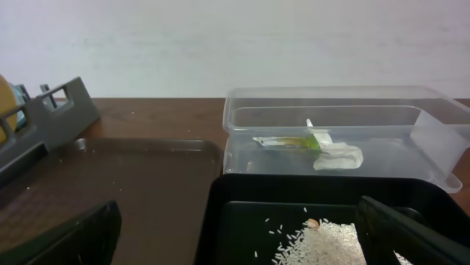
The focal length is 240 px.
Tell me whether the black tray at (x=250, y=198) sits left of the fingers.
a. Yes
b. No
b. No

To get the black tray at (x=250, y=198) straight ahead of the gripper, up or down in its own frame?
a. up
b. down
b. down

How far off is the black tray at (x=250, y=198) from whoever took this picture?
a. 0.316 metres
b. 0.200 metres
a. 0.316 metres

